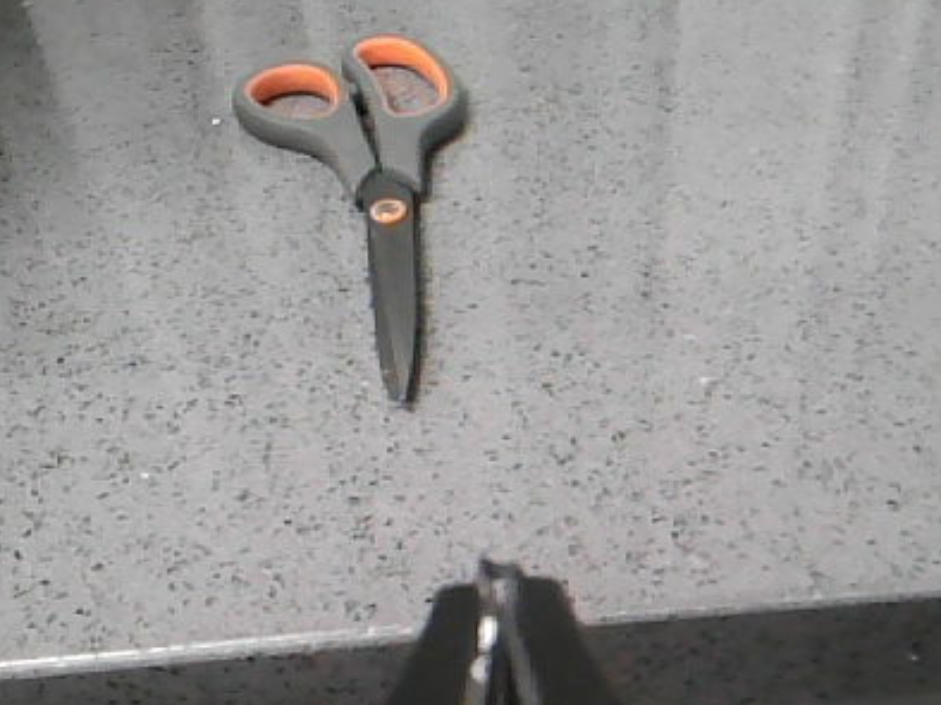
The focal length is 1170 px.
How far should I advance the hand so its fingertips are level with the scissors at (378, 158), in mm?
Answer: I'd say 290 millimeters.
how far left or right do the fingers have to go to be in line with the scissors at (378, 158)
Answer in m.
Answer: About 0.037 meters to the left, I think.
